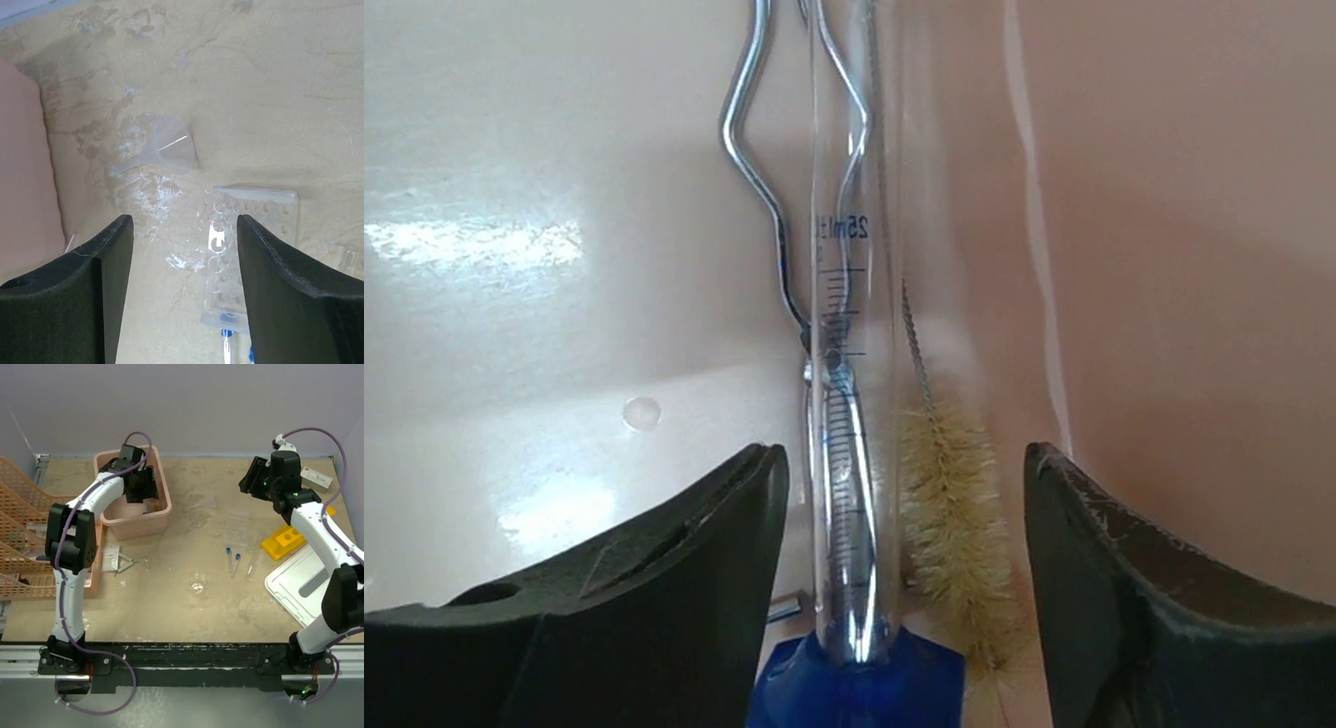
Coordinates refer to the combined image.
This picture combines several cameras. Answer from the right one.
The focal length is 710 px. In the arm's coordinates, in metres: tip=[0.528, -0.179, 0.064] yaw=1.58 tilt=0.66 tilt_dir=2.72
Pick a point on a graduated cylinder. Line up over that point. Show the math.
Graduated cylinder: at (846, 350)
Spot straight below the gripper: (873, 415)
Error right in the picture ≈ -0.006 m
Error up in the picture ≈ 0.016 m
Picture right, in the arm's axes = (cos(yaw), sin(yaw)) = (cos(1.58), sin(1.58)) = (-0.009, 1.000)
Picture up, in the arm's axes = (-sin(yaw), cos(yaw)) = (-1.000, -0.009)
Move = error right × picture right + error up × picture up = -0.006 × (-0.009, 1.000) + 0.016 × (-1.000, -0.009) = (-0.016, -0.006) m
New position = tip + move = (0.528, -0.179) + (-0.016, -0.006) = (0.512, -0.185) m
Distance to move = √((-0.016)² + (-0.006)²) = 0.017 m
Lined up to begin with (within 0.02 m)? 0.017 < 0.02, so yes
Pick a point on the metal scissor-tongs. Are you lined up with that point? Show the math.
Metal scissor-tongs: at (732, 136)
Spot straight below the gripper: (873, 415)
Error right in the picture ≈ -0.028 m
Error up in the picture ≈ 0.065 m
Picture right, in the arm's axes = (cos(yaw), sin(yaw)) = (cos(1.58), sin(1.58)) = (-0.009, 1.000)
Picture up, in the arm's axes = (-sin(yaw), cos(yaw)) = (-1.000, -0.009)
Move = error right × picture right + error up × picture up = -0.028 × (-0.009, 1.000) + 0.065 × (-1.000, -0.009) = (-0.065, -0.029) m
New position = tip + move = (0.528, -0.179) + (-0.065, -0.029) = (0.463, -0.208) m
Distance to move = √((-0.065)² + (-0.029)²) = 0.071 m
Lined up (within 0.02 m)? 0.071 ≥ 0.02, so no
